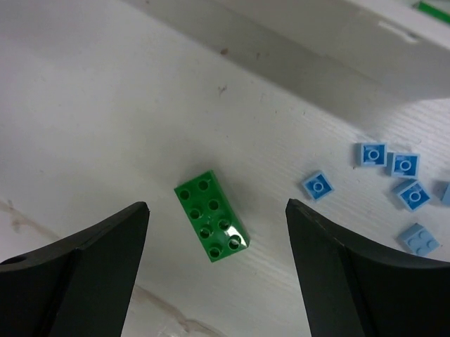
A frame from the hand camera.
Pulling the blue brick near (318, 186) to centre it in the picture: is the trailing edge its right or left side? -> right
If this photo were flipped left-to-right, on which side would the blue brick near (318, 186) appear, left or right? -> left
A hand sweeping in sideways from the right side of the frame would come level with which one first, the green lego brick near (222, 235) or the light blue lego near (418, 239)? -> the light blue lego
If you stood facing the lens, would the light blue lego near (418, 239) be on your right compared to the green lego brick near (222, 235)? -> no
